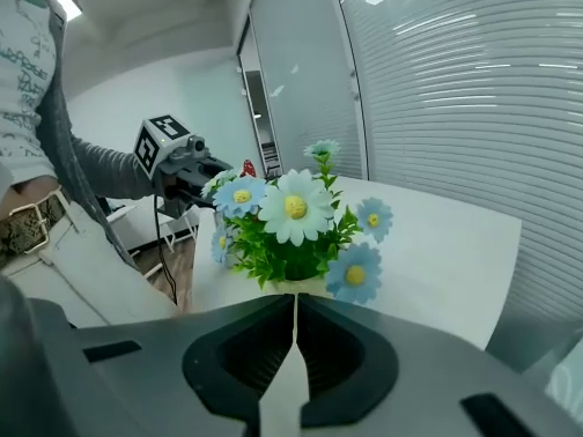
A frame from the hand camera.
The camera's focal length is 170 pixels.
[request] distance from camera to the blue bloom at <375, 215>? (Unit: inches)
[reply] Roughly 5.4in
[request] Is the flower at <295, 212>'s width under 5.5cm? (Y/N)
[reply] Y
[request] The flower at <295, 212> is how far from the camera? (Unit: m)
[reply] Roughly 0.085m
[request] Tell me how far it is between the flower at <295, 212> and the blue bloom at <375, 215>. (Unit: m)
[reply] Roughly 0.082m
